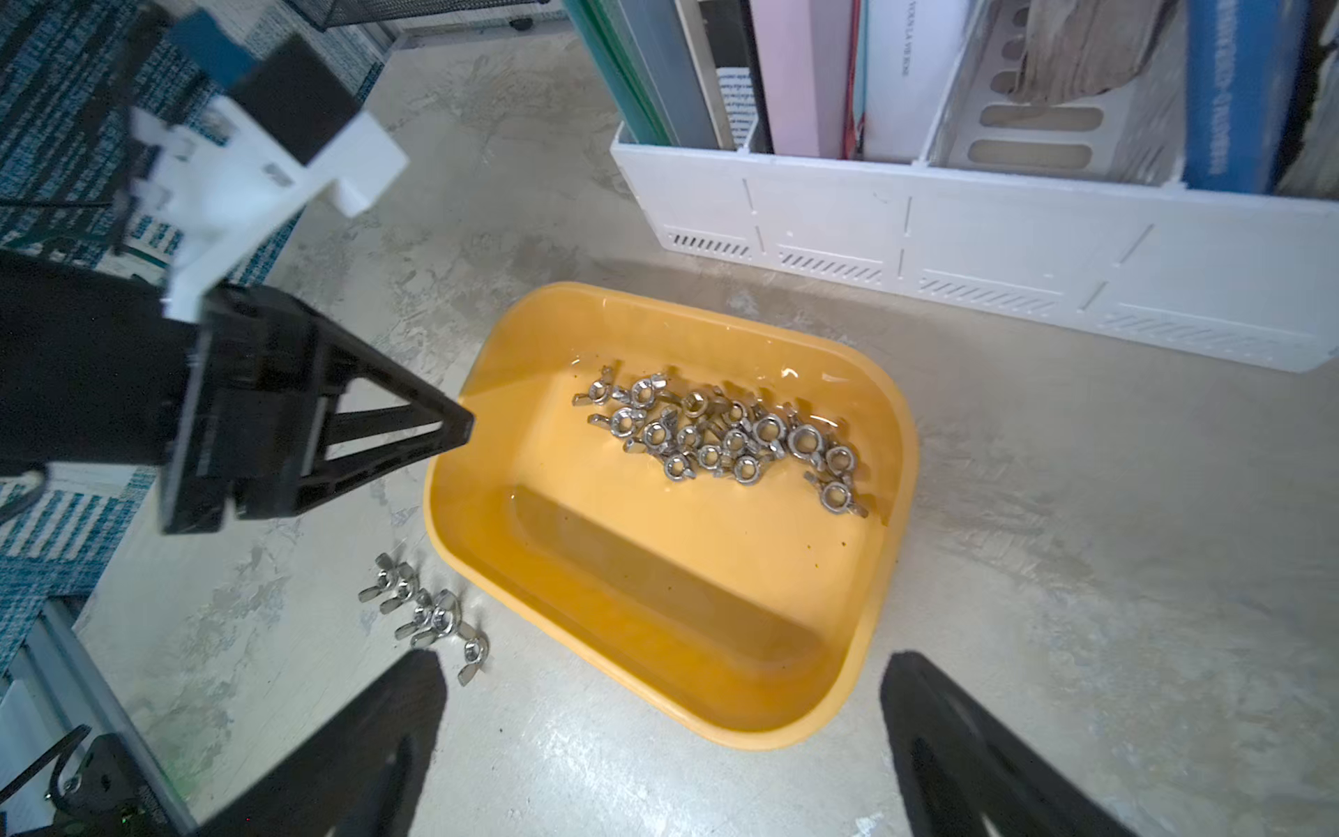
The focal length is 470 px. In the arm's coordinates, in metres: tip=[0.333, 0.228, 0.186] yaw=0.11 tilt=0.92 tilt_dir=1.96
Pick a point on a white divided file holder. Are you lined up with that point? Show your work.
White divided file holder: at (1014, 268)
Where the gripper would land if it went straight down: (777, 652)
Gap right in the image ≈ 0.129 m
Gap up in the image ≈ 0.155 m
Image right, in the arm's axes = (cos(yaw), sin(yaw)) = (cos(0.11), sin(0.11)) = (0.994, 0.110)
Image up, in the arm's axes = (-sin(yaw), cos(yaw)) = (-0.110, 0.994)
Move = gap right × image right + gap up × image up = 0.129 × (0.994, 0.110) + 0.155 × (-0.110, 0.994) = (0.111, 0.168) m
New position = tip + move = (0.333, 0.228) + (0.111, 0.168) = (0.444, 0.396) m
Distance to move = √(0.111² + 0.168²) = 0.201 m
Lined up (within 0.02 m)? 0.201 ≥ 0.02, so no
